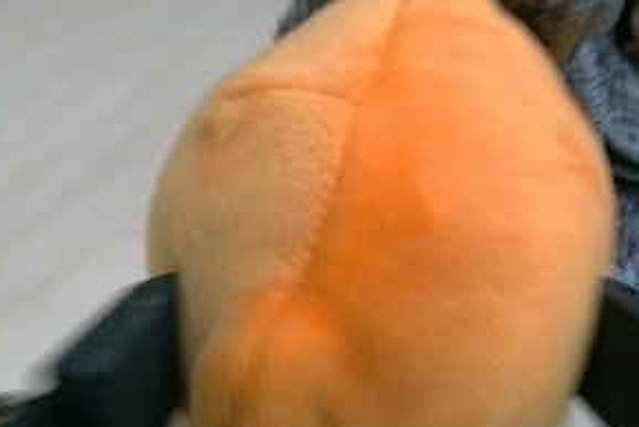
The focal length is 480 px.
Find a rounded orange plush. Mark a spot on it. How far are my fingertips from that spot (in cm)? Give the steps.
Where the fingertips would meet: at (379, 293), depth ≈ 11.2 cm
Rounded orange plush: at (383, 222), depth ≈ 6.9 cm
Ahead = object depth - fingertip depth = 6.9 - 11.2 = -4.3 cm
Right of the fingertips ≈ -0.4 cm
Down from the fingertips ≈ -1.3 cm
Total distance = √(ahead² + right² + down²) = √((-4.3)² + (-0.4)² + (-1.3)²) = 4.5 cm
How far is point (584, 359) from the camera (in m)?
0.086
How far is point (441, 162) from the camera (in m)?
0.071
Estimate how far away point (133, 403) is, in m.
0.067
